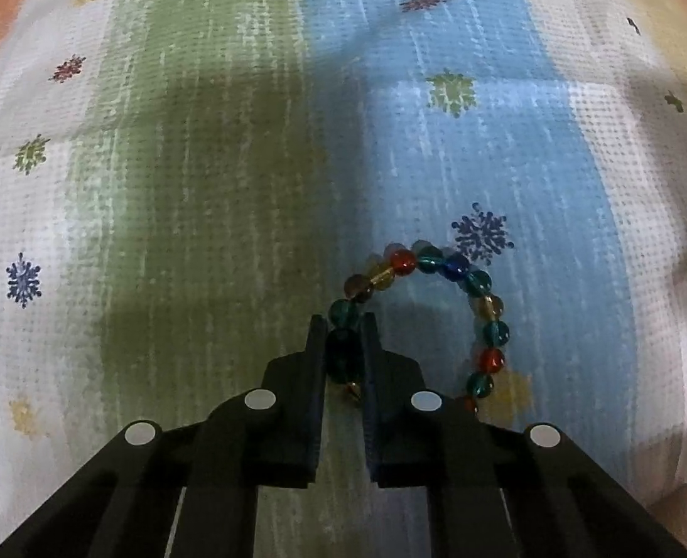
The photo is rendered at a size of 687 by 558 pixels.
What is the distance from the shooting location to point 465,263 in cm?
12.8

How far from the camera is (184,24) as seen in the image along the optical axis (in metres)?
0.14

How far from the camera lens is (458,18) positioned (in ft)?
0.47

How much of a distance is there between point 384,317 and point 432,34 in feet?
0.40

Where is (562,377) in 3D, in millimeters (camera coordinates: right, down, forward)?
(79, 38, 121)

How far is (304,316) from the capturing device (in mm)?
125

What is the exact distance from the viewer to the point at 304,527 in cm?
10.9

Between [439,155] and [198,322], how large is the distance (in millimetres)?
104

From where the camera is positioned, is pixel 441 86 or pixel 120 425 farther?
pixel 441 86

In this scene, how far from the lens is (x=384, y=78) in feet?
0.45

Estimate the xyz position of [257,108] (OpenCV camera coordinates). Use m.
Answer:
(-0.034, -0.066, 0.137)

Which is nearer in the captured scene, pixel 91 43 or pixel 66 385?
pixel 66 385

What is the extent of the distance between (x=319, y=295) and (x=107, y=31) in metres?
0.18

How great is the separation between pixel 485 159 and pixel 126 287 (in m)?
0.14

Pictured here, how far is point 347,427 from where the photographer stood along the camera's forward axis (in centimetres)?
11.8

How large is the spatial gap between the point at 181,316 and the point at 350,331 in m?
0.06

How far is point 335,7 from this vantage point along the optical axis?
0.15m

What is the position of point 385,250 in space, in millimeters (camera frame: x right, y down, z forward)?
(14, -9, 129)

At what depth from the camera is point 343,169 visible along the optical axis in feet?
0.44

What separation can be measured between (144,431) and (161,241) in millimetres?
81
